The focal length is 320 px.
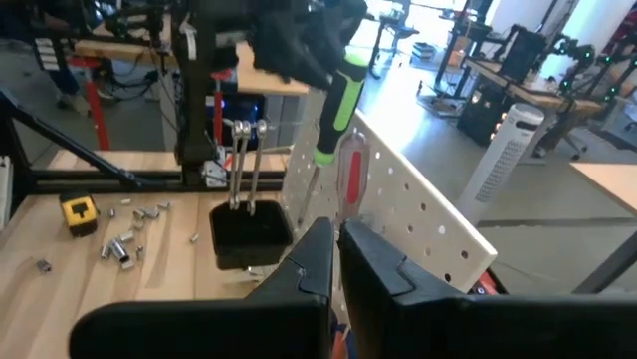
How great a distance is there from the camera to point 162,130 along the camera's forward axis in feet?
8.232

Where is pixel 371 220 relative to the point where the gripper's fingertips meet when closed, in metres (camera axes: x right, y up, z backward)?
(0.043, -0.024, -0.207)

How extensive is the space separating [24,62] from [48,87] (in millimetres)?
594

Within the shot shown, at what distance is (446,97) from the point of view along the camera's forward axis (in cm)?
404.8

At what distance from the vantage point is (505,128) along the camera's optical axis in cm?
171.6

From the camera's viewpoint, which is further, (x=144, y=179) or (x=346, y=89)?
(x=144, y=179)

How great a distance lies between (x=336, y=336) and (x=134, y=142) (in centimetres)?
243.4

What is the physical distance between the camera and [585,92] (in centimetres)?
289.1

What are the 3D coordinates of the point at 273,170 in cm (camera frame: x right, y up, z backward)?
(-12.8, 2.2, -95.9)

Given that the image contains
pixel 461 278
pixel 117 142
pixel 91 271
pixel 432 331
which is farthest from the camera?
pixel 117 142

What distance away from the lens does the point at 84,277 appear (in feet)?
1.981

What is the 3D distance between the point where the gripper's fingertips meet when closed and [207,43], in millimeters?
233

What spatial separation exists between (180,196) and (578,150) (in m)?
4.299

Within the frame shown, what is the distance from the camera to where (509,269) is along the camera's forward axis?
78.45 inches

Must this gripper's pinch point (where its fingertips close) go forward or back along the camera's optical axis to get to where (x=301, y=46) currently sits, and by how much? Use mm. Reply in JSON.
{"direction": "forward", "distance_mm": 178}

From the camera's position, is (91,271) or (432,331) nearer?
(432,331)

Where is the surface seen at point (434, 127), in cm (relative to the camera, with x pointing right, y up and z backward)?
(130.5, 55.7, -358.8)

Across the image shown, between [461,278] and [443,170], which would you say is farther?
[443,170]

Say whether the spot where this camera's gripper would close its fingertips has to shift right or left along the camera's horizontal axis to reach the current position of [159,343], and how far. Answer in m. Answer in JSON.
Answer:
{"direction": "left", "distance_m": 0.028}

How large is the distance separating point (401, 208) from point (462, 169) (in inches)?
116.06

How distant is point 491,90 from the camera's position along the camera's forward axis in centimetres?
321.4

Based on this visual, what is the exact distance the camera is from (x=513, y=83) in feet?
9.288

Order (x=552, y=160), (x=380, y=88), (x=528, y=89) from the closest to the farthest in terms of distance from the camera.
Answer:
(x=528, y=89) → (x=552, y=160) → (x=380, y=88)

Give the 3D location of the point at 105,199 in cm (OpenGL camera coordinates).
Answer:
(-50.4, -5.3, -76.7)

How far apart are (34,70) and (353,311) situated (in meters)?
3.951

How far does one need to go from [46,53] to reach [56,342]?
179.9 cm

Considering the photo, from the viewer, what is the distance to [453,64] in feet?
13.460
